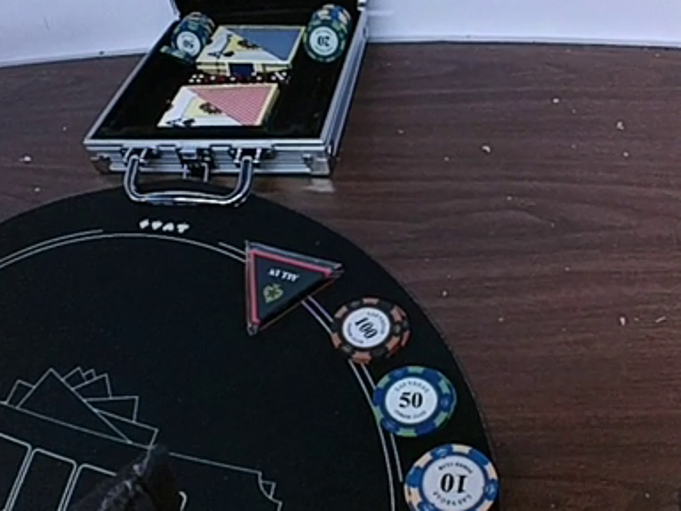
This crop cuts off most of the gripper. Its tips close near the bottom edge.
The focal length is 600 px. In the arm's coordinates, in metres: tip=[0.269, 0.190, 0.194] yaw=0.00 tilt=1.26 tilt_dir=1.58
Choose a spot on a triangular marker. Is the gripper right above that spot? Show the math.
Triangular marker: at (283, 278)
Where the gripper would land: below the picture
Gap right in the picture: about -0.099 m
Gap up in the picture: about 0.191 m
Picture right, in the arm's axes = (cos(yaw), sin(yaw)) = (cos(0.00), sin(0.00)) = (1.000, 0.000)
Picture up, in the arm's axes = (-sin(yaw), cos(yaw)) = (0.000, 1.000)
Move = gap right * picture right + gap up * picture up = -0.099 * (1.000, 0.000) + 0.191 * (0.000, 1.000) = (-0.099, 0.191) m
Goal = tip + move = (0.269, 0.190) + (-0.099, 0.191) = (0.170, 0.381) m
Length of the move = sqrt((-0.099)^2 + 0.191^2) = 0.215 m
Lined up (within 0.02 m)? 0.215 >= 0.02, so no
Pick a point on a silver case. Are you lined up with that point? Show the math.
Silver case: at (190, 158)
Where the gripper would land: below the picture
Gap right in the picture: about -0.184 m
Gap up in the picture: about 0.289 m
Picture right, in the arm's axes = (cos(yaw), sin(yaw)) = (cos(0.00), sin(0.00)) = (1.000, 0.000)
Picture up, in the arm's axes = (-sin(yaw), cos(yaw)) = (0.000, 1.000)
Move = gap right * picture right + gap up * picture up = -0.184 * (1.000, 0.000) + 0.289 * (0.000, 1.000) = (-0.184, 0.289) m
Goal = tip + move = (0.269, 0.190) + (-0.184, 0.289) = (0.085, 0.479) m
Length of the move = sqrt((-0.184)^2 + 0.289^2) = 0.343 m
Lined up (within 0.02 m)? 0.343 >= 0.02, so no
